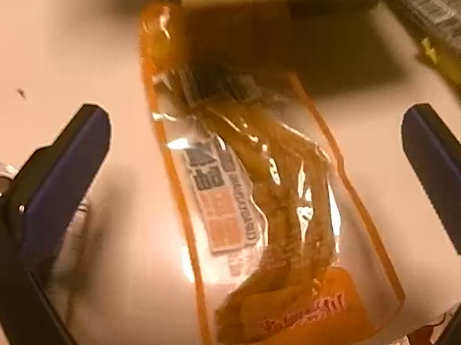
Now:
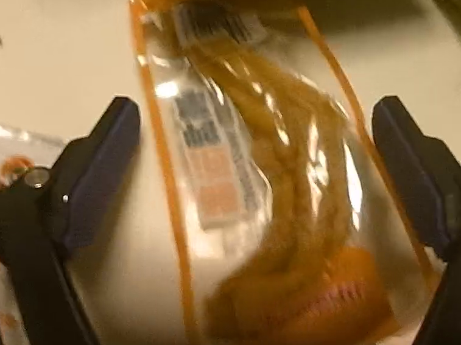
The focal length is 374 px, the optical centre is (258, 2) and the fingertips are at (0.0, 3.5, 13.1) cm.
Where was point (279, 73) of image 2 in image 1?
[272, 126]
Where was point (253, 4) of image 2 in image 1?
[249, 65]
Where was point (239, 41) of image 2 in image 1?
[237, 99]
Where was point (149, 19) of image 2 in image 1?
[159, 79]
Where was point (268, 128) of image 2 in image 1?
[263, 172]
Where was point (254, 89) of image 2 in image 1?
[251, 139]
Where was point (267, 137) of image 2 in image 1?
[262, 180]
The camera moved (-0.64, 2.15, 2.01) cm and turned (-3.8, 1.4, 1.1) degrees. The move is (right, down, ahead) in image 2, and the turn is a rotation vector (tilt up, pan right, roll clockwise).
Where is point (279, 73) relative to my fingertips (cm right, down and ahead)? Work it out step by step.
In image 1: (272, 126)
Lens distortion: too large to triangulate
Estimated depth ~ 14.0 cm
Right of the camera = (x - centre x) * depth / focal length = (279 - 258) * 14.0 / 374 = 0.8 cm
Down from the camera = (y - centre y) * depth / focal length = (73 - 2) * 14.0 / 374 = 2.7 cm
From the fingertips = (right, down, depth) - fingertips = (0.8, 2.7, 14.0) - (0.0, 3.5, 13.1) = (0.8, -0.8, 0.9) cm
Between the fingers? maybe
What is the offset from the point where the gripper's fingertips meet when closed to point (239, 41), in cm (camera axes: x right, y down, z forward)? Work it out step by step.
In image 1: (237, 99)
Lens distortion: too large to triangulate
Estimated depth ~ 14.8 cm
Right of the camera = (x - centre x) * depth / focal length = (239 - 258) * 14.8 / 374 = -0.8 cm
Down from the camera = (y - centre y) * depth / focal length = (41 - 2) * 14.8 / 374 = 1.5 cm
From the fingertips = (right, down, depth) - fingertips = (-0.8, 1.5, 14.8) - (0.0, 3.5, 13.1) = (-0.8, -2.0, 1.7) cm
Between the fingers? no
